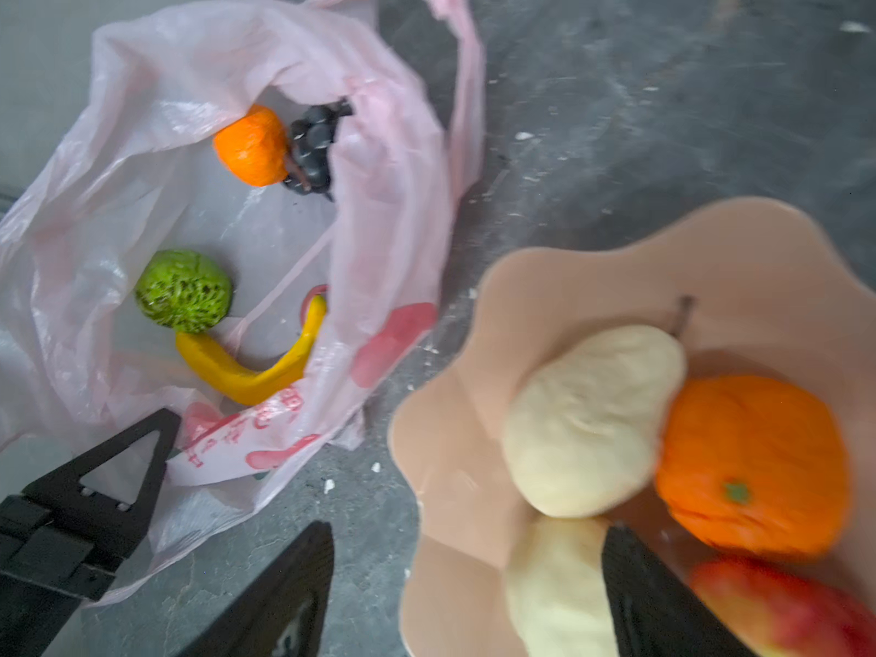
Q: Which side of the frame, right or left, would you cut away to lose the green ball while keeping the orange located at x=752, y=475?
A: left
Q: If this photo were rotated a quarter turn counterclockwise, would the orange located at x=752, y=475 end up above or below the green ball?
A: above
Q: For the shortest reach from an image edge to the red apple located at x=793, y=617, should the arm enter from the left or right edge?
A: right
Q: Adding atmospheric haze in post, where far objects fade toward gray, which of the green ball or the red apple would fade more toward gray?
A: the green ball
Q: If both were identical tools, which would look larger to this wrist camera, the green ball or the red apple?
A: the red apple
